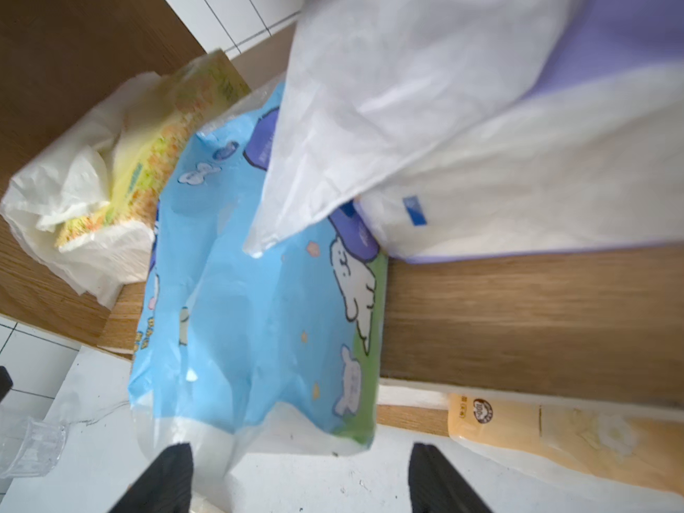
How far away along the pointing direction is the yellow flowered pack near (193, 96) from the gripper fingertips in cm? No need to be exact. approximately 15 cm
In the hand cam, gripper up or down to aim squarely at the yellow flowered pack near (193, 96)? up
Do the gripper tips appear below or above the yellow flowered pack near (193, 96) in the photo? below
